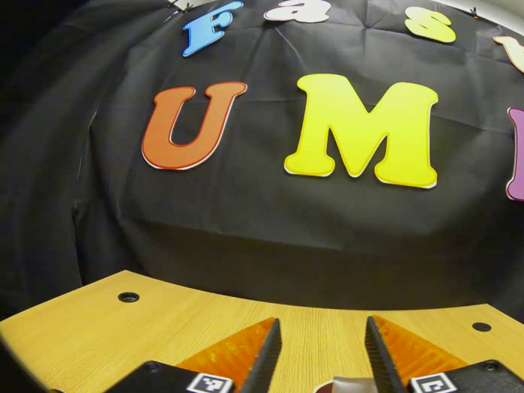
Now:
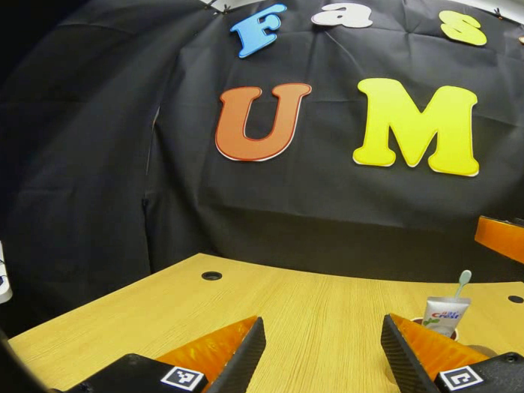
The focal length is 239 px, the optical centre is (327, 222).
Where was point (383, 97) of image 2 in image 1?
[325, 94]
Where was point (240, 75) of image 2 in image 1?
[178, 74]
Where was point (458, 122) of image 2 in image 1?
[413, 124]
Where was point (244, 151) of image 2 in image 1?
[167, 158]
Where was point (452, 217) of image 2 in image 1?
[401, 237]
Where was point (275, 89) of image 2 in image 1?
[209, 89]
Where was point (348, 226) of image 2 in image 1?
[275, 246]
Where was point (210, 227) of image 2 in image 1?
[132, 242]
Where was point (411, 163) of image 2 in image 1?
[354, 172]
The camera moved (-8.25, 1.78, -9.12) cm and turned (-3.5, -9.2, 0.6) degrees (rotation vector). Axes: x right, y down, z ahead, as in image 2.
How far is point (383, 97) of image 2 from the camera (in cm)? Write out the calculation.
Same point in image 1: (325, 94)
Lens distortion: too large to triangulate
Depth by eye ≈ 55.8 cm
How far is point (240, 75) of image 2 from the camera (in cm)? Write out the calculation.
Same point in image 1: (178, 74)
Lens distortion: too large to triangulate
Depth by eye ≈ 59.9 cm
